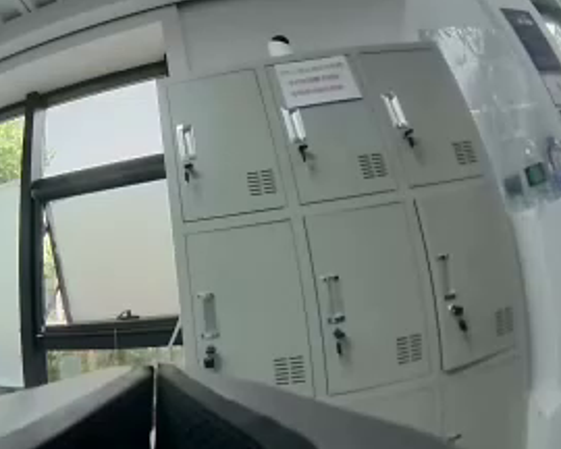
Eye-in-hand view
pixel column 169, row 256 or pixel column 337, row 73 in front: pixel column 337, row 73
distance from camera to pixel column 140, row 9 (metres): 1.3
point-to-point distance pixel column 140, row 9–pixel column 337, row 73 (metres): 1.2
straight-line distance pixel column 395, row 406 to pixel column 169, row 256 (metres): 1.2
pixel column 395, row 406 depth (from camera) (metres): 0.7
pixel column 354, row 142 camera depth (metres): 0.9
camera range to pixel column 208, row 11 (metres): 1.5
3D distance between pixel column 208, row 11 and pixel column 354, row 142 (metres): 1.2
